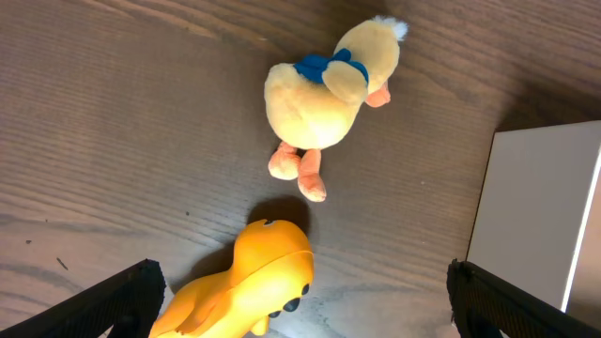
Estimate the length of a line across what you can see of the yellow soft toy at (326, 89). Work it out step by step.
Actual size ≈ 14.4 cm
Opposite edges: (271, 173), (373, 18)
Apparent size = √((373 - 271)² + (173 - 18)²) = 186 px
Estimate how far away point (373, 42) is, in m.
0.215
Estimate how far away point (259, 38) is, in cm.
26.5
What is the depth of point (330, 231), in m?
0.276
